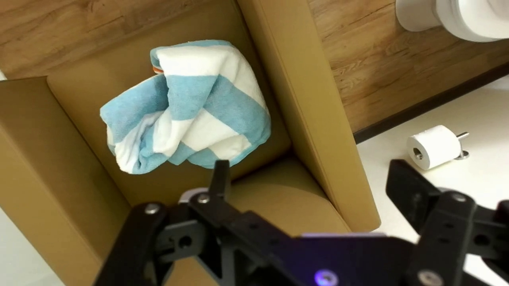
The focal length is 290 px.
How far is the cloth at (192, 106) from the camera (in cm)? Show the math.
True size ≈ 38.9 cm
Edge pixels: (104, 122), (262, 95)
Size in the image = sqrt((262 - 104)^2 + (122 - 95)^2) = 160 px
Distance from the camera = focal length * true size / size in the image = 290 * 38.9 / 160 = 70.5 cm
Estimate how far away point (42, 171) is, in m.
0.623
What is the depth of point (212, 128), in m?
0.733
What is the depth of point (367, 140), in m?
1.338
